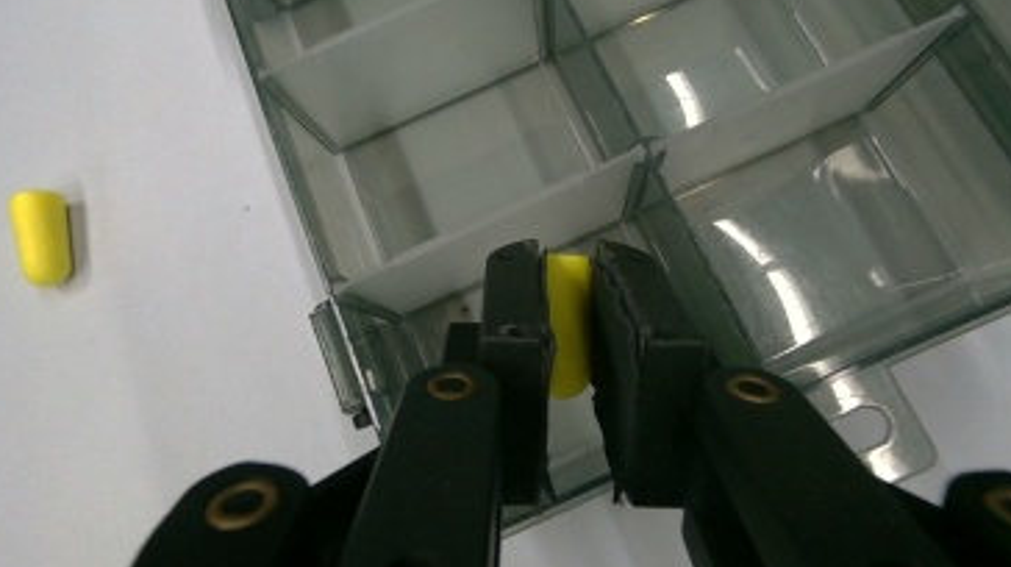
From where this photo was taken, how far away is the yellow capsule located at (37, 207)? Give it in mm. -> 158 millimetres
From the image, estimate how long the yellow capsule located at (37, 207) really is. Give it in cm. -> 2.6 centimetres
